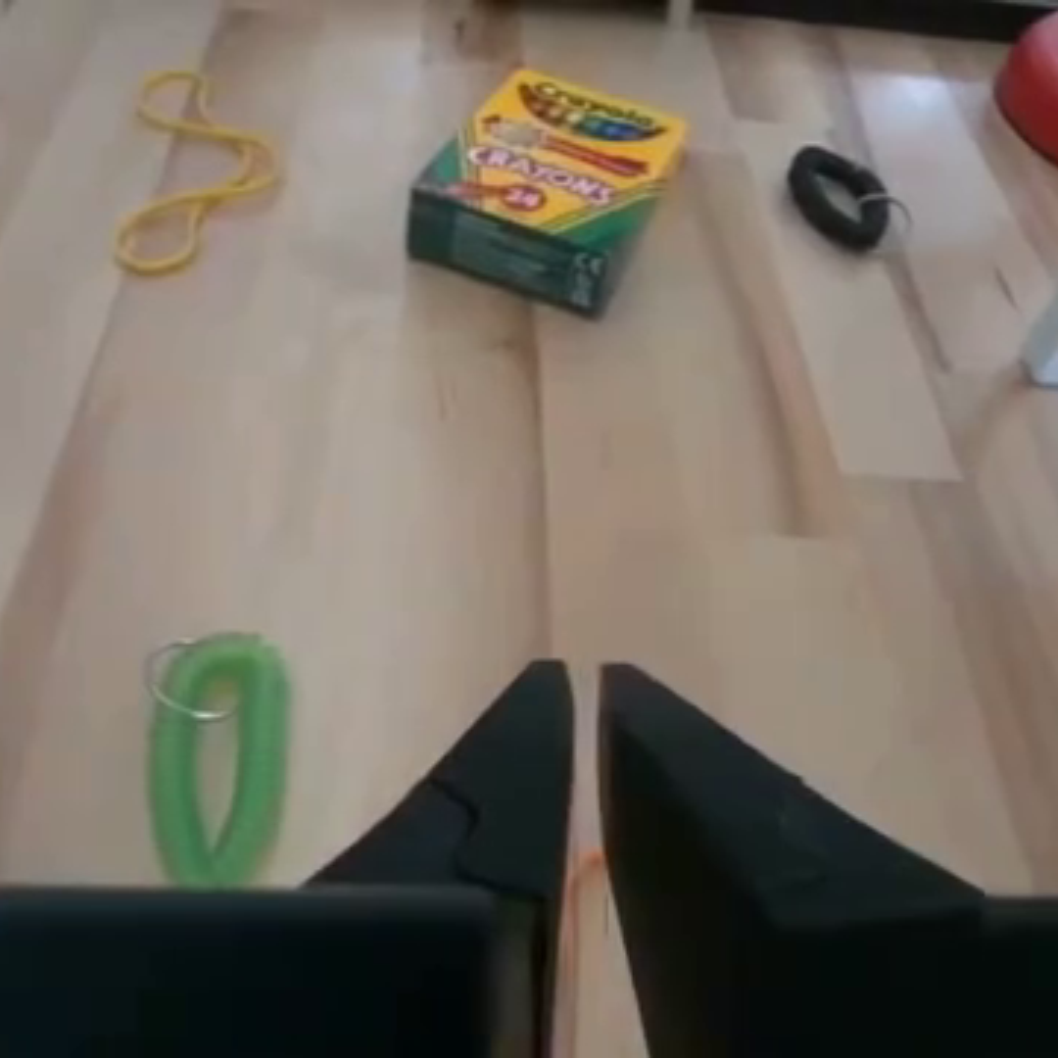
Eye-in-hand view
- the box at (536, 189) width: 7.4 centimetres
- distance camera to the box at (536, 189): 32.3 centimetres
